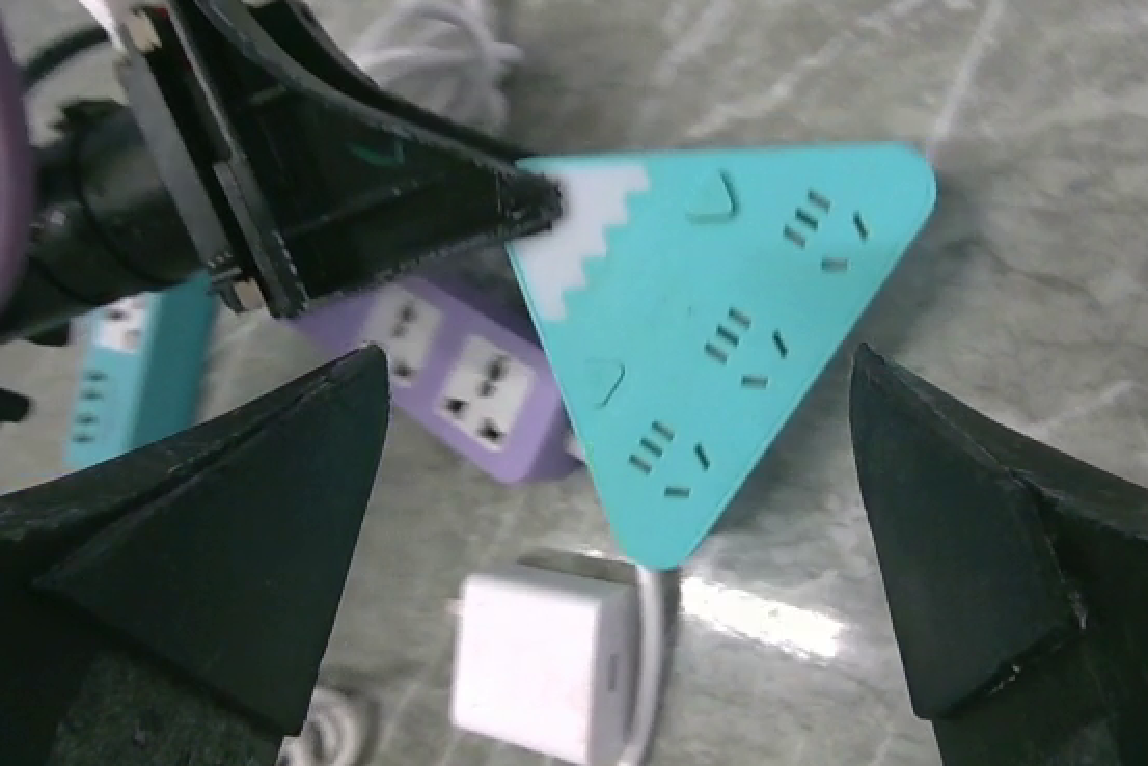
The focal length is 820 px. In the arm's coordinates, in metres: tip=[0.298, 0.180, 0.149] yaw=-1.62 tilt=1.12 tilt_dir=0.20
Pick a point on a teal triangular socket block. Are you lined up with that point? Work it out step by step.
Teal triangular socket block: at (698, 283)
Where the gripper would land, going straight down: (787, 390)
Offset right in the picture ≈ -0.025 m
Offset up in the picture ≈ 0.032 m
Picture right, in the arm's axes = (cos(yaw), sin(yaw)) = (cos(-1.62), sin(-1.62)) = (-0.049, -0.999)
Picture up, in the arm's axes = (-sin(yaw), cos(yaw)) = (0.999, -0.049)
Move = offset right * picture right + offset up * picture up = -0.025 * (-0.049, -0.999) + 0.032 * (0.999, -0.049) = (0.033, 0.023) m
New position = tip + move = (0.298, 0.180) + (0.033, 0.023) = (0.331, 0.203) m
Distance to move = sqrt(0.033^2 + 0.023^2) = 0.040 m
Lined up (within 0.02 m)? 0.040 >= 0.02, so no
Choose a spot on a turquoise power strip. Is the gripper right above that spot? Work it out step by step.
Turquoise power strip: at (144, 362)
Where the gripper would land, going straight down: (787, 390)
Offset right in the picture ≈ -0.322 m
Offset up in the picture ≈ 0.019 m
Picture right, in the arm's axes = (cos(yaw), sin(yaw)) = (cos(-1.62), sin(-1.62)) = (-0.049, -0.999)
Picture up, in the arm's axes = (-sin(yaw), cos(yaw)) = (0.999, -0.049)
Move = offset right * picture right + offset up * picture up = -0.322 * (-0.049, -0.999) + 0.019 * (0.999, -0.049) = (0.035, 0.321) m
New position = tip + move = (0.298, 0.180) + (0.035, 0.321) = (0.333, 0.501) m
Distance to move = sqrt(0.035^2 + 0.321^2) = 0.323 m
Lined up (within 0.02 m)? 0.323 >= 0.02, so no
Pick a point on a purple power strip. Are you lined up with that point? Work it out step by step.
Purple power strip: at (468, 366)
Where the gripper would land, going straight down: (787, 390)
Offset right in the picture ≈ -0.126 m
Offset up in the picture ≈ 0.011 m
Picture right, in the arm's axes = (cos(yaw), sin(yaw)) = (cos(-1.62), sin(-1.62)) = (-0.049, -0.999)
Picture up, in the arm's axes = (-sin(yaw), cos(yaw)) = (0.999, -0.049)
Move = offset right * picture right + offset up * picture up = -0.126 * (-0.049, -0.999) + 0.011 * (0.999, -0.049) = (0.017, 0.125) m
New position = tip + move = (0.298, 0.180) + (0.017, 0.125) = (0.315, 0.305) m
Distance to move = sqrt(0.017^2 + 0.125^2) = 0.126 m
Lined up (within 0.02 m)? 0.126 >= 0.02, so no
